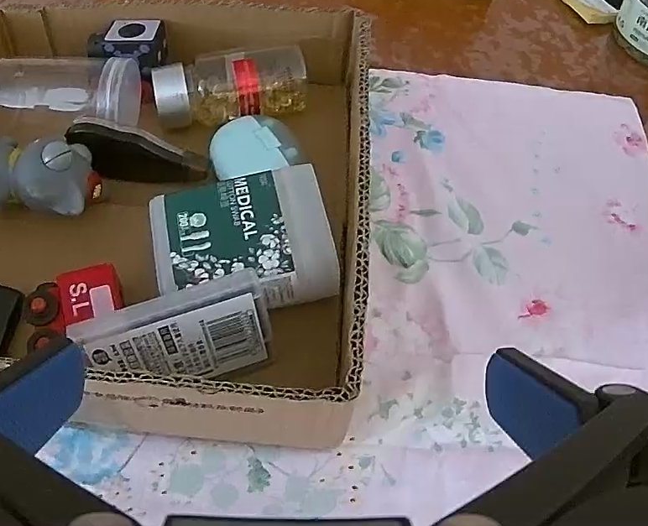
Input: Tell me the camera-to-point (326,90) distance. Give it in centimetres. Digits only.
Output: 41.0
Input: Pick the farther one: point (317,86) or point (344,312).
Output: point (317,86)
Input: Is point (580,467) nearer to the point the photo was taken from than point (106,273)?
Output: yes
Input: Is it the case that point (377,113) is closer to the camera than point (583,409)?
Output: no
